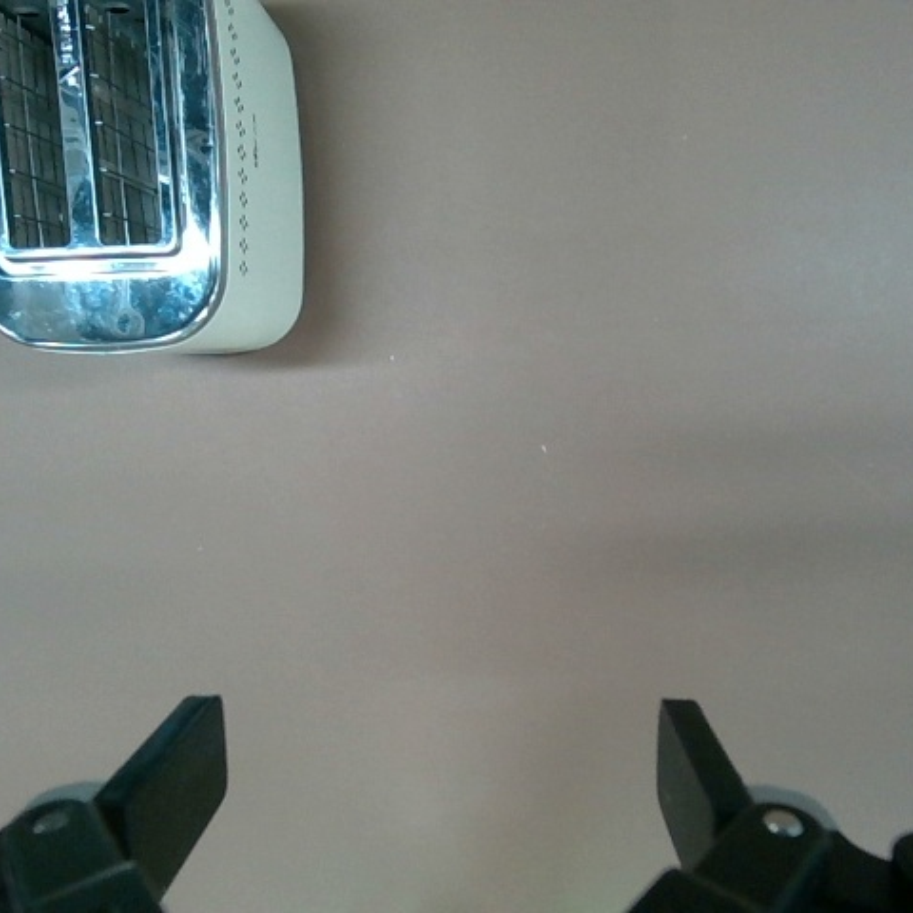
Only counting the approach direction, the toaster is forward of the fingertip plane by 0.283 metres.
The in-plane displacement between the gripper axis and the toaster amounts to 0.202 metres left and 0.232 metres up.
